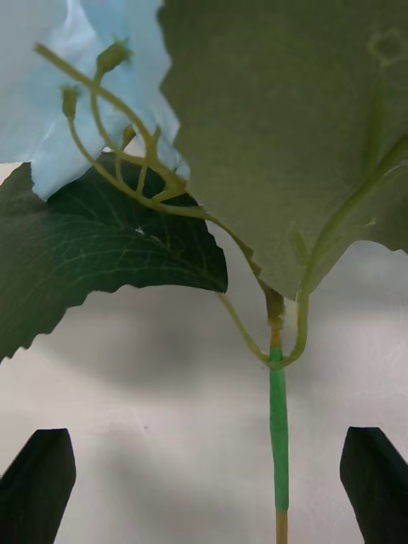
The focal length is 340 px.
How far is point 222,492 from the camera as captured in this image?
0.126m

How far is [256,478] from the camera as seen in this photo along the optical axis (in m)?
0.125

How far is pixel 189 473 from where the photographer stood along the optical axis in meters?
0.127

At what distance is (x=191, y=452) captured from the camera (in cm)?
12.6

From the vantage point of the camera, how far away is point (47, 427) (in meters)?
0.129

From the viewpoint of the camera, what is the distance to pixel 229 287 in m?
0.124

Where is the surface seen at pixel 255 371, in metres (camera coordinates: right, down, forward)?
(0.021, 0.036, 0.124)

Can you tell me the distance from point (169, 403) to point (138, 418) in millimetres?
13

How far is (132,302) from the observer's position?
126 millimetres

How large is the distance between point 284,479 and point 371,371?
52 millimetres

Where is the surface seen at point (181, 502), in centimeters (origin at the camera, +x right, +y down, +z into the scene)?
(-0.7, 8.8, 12.7)

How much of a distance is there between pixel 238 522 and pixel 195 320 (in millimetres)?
79

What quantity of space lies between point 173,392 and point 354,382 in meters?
0.067

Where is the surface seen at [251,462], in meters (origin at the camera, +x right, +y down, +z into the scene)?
(0.019, 0.072, 0.125)

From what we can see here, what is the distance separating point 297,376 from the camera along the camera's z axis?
0.124m

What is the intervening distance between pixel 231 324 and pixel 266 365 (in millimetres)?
20

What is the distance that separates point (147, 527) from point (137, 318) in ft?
0.268

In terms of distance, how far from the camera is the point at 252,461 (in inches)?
4.93
